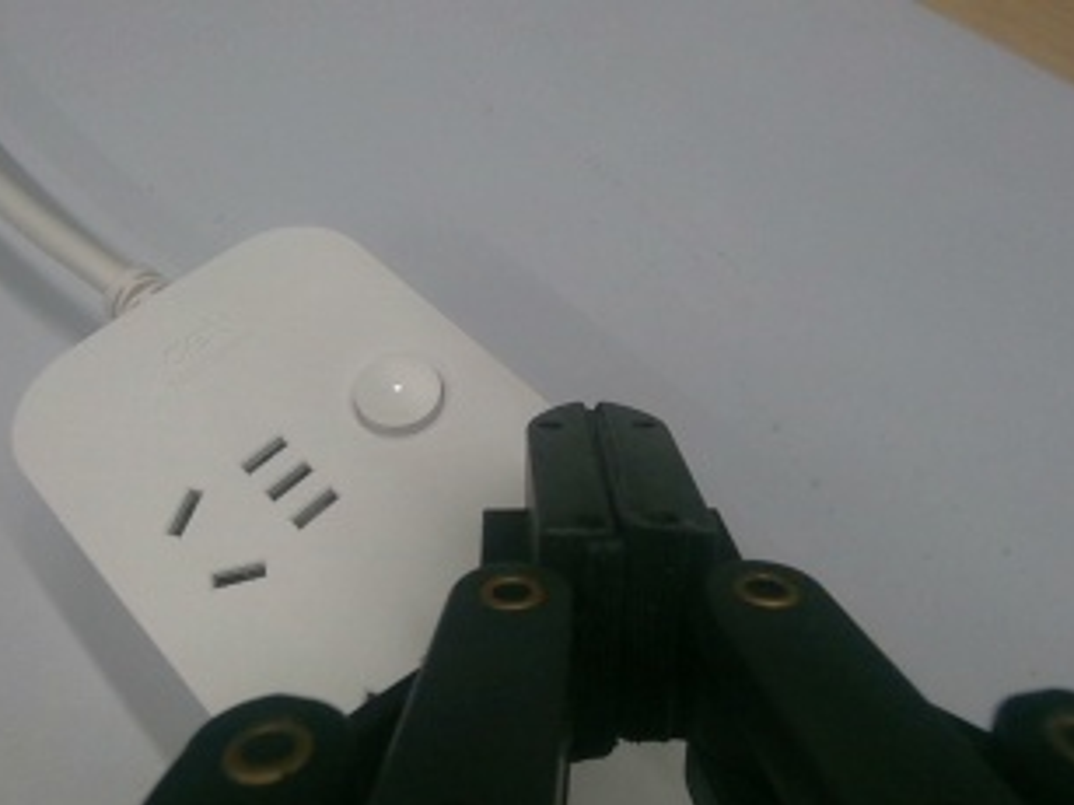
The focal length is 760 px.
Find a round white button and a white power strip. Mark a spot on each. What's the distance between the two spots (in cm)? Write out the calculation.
Round white button: pixel (397, 386), depth ≈ 12.3 cm
White power strip: pixel (267, 439), depth ≈ 12.0 cm
Gap across the image ≈ 2.2 cm
Depth gap = 12.3 − 12.0 = 0.3 cm
Total distance = √(gap across the image² + depth gap²) = √(2.2² + 0.3²) = 2.2 cm
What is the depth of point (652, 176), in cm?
19.7
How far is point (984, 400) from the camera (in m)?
0.166
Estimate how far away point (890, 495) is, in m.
0.154
